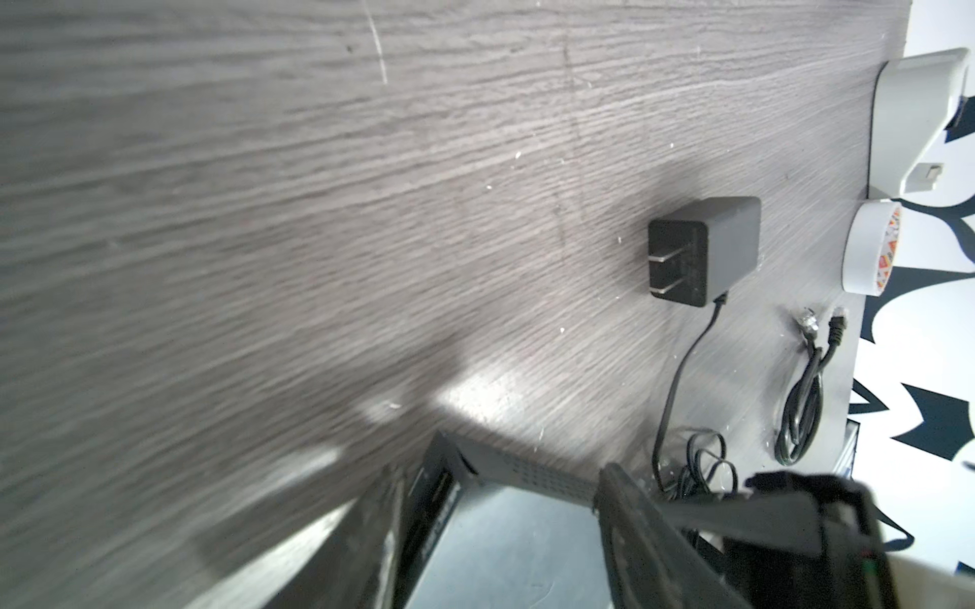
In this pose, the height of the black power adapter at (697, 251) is 2.4 centimetres.
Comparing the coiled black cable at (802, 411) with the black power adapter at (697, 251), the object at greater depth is the coiled black cable.
